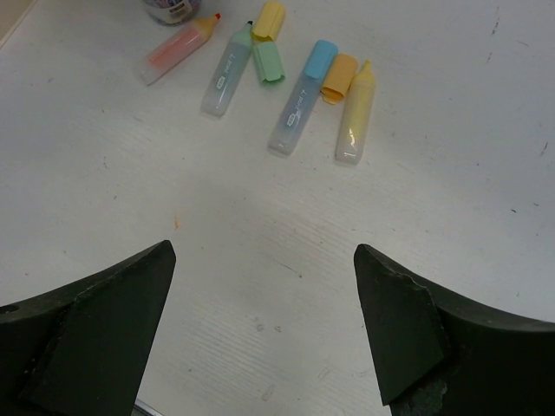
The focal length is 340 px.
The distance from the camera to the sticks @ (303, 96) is 12.4 inches.
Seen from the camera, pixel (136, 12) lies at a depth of 13.8 inches.
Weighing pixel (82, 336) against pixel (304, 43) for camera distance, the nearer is pixel (82, 336).
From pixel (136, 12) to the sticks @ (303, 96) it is 7.9 inches.
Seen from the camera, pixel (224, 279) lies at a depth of 11.7 inches.
